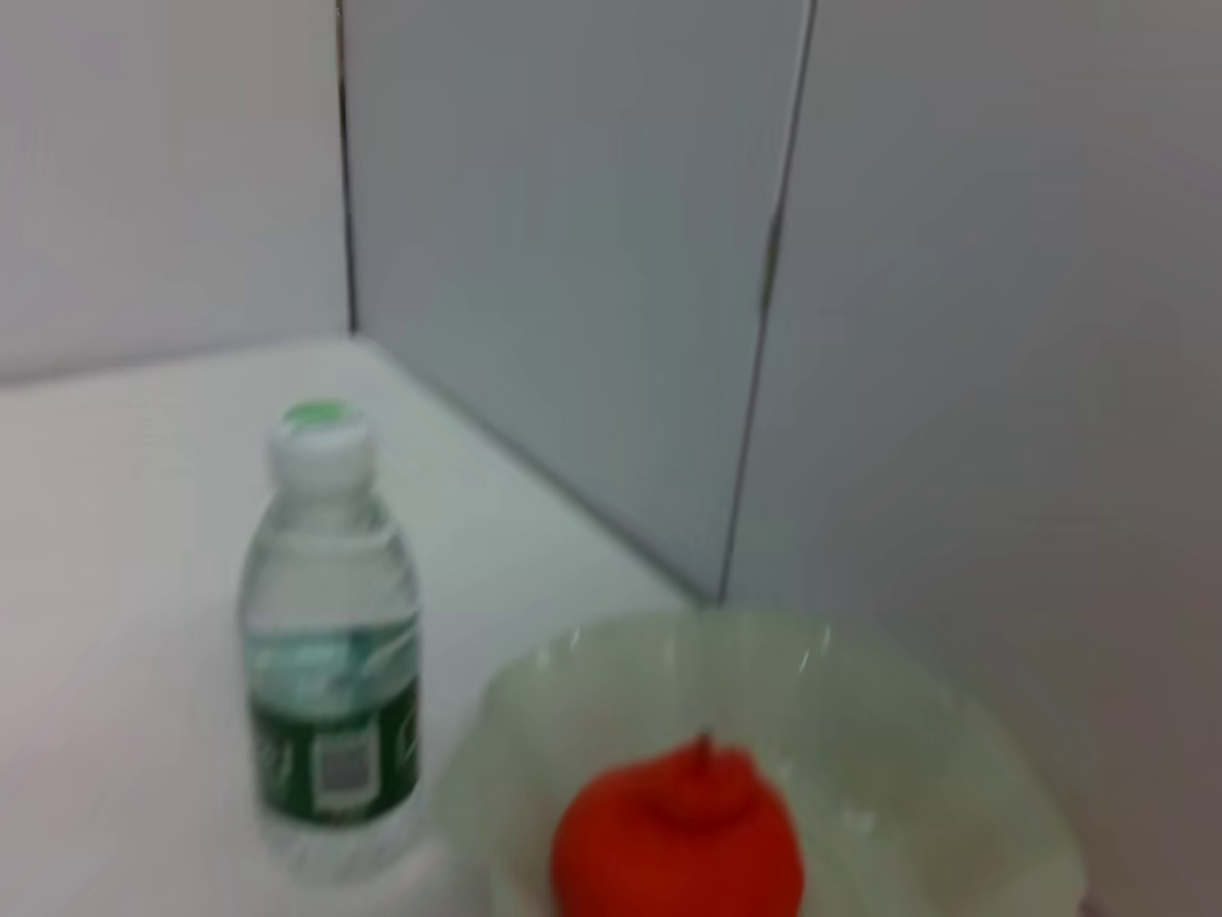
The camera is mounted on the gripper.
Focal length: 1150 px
Question: What width must the gripper clear to close on the bottle?
Answer: ~0.056 m

Question: Range to the bottle?
Answer: ~0.369 m

